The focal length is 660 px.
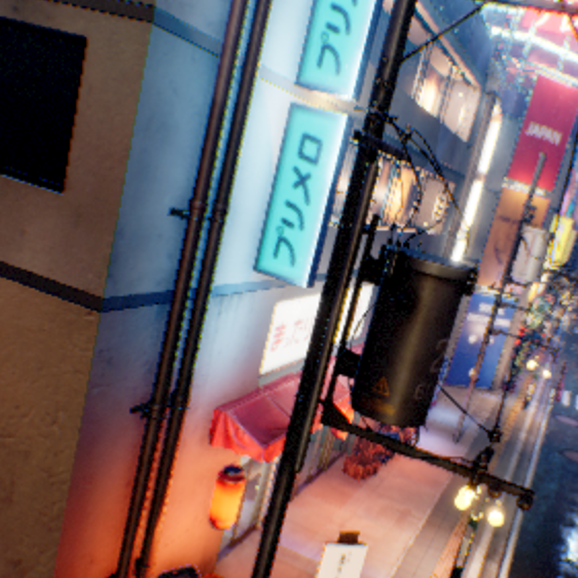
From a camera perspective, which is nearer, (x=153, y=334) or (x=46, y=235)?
(x=46, y=235)

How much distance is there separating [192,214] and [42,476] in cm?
352

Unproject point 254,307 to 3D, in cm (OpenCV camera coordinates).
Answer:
(-49, 33, 1071)

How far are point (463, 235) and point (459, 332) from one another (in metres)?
5.57

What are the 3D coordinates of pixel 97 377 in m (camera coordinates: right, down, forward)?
(-2.09, 1.03, 7.72)

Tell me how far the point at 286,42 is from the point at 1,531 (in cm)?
726

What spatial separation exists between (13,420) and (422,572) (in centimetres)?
947

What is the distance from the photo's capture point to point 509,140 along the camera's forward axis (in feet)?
87.8

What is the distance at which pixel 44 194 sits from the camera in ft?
25.2

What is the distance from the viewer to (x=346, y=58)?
9.45m

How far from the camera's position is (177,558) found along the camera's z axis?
35.6 ft

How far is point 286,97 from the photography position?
31.9ft

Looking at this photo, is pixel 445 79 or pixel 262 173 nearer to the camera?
pixel 262 173

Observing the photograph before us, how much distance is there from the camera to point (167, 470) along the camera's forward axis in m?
9.03

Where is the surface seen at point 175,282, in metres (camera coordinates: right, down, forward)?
(-1.29, -0.04, 8.18)

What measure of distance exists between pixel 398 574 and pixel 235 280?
7.77 m

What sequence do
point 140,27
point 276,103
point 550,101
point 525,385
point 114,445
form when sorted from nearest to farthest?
point 140,27 < point 114,445 < point 276,103 < point 550,101 < point 525,385

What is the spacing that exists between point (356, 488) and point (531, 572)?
4845 millimetres

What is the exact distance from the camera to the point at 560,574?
49.4 feet

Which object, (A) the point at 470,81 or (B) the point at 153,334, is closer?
(B) the point at 153,334

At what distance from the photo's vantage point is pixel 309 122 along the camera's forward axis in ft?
32.0

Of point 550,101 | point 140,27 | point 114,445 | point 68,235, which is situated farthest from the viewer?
point 550,101

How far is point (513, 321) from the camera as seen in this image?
29.2 meters
